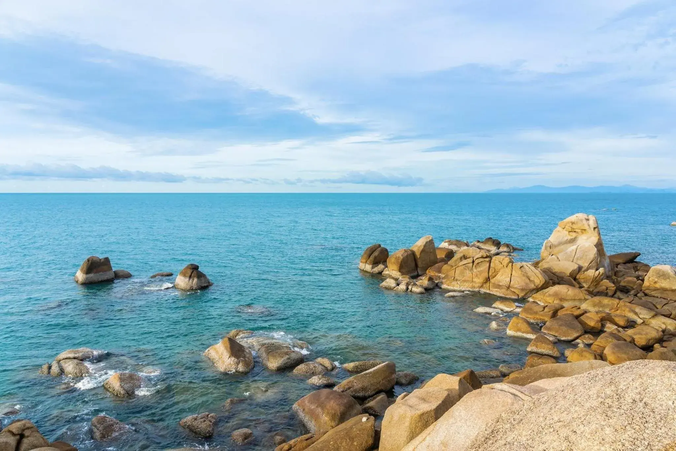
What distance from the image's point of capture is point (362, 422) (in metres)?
15.4

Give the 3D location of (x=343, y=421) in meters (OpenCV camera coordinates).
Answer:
(0.24, 8.76, 18.38)

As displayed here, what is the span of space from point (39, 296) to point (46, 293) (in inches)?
37.1

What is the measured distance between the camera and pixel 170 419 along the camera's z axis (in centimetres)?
2023

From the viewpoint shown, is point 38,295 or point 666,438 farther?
point 38,295

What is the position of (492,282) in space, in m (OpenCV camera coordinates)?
(16.04, 5.91, 42.47)

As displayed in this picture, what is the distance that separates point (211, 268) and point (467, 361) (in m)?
37.7

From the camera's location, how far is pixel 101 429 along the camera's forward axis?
61.8 feet

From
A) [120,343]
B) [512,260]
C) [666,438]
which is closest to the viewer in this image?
[666,438]

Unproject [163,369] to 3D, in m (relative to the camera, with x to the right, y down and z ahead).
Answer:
(-10.77, 8.89, 25.34)

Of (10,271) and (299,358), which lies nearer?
(299,358)

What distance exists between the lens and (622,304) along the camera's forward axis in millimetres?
33375

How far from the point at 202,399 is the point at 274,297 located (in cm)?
1944

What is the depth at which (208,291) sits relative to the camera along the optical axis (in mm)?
42906

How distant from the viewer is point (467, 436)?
10.0 m

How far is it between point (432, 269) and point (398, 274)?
13.2 ft

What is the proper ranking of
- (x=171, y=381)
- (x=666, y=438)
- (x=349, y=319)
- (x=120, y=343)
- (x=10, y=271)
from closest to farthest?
1. (x=666, y=438)
2. (x=171, y=381)
3. (x=120, y=343)
4. (x=349, y=319)
5. (x=10, y=271)

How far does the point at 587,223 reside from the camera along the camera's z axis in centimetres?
4656

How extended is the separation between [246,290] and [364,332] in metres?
16.6

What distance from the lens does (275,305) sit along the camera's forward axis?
38719mm

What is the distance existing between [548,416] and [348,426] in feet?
28.2

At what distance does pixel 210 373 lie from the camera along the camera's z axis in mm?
24688

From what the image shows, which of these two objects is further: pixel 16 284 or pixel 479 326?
pixel 16 284
